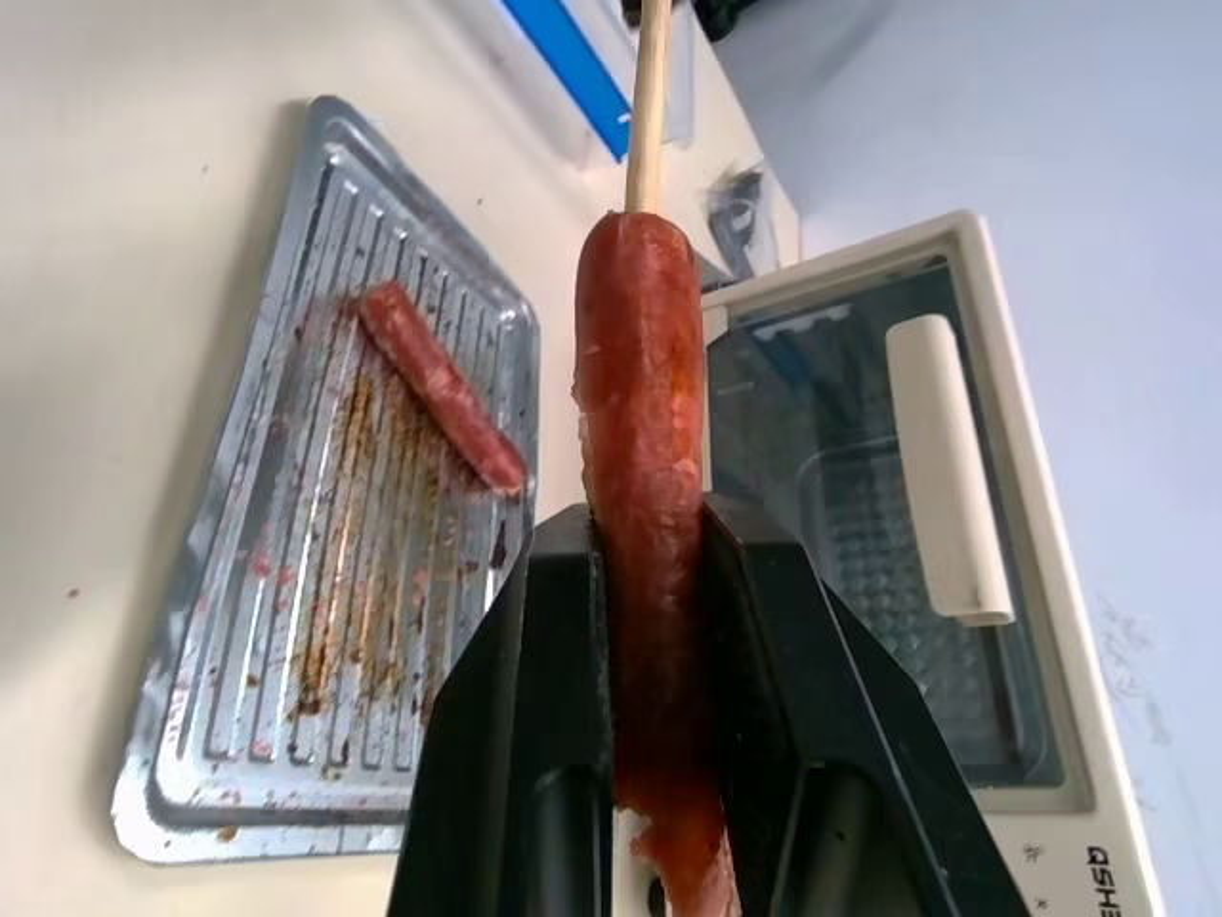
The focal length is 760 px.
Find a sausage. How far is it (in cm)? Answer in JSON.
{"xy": [388, 314], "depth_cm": 24.0}
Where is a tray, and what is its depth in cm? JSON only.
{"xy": [350, 553], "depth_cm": 22.9}
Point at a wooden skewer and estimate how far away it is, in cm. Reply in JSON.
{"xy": [642, 199], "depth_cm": 10.4}
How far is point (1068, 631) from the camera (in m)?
0.278
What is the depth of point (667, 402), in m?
0.086
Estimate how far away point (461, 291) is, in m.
0.300
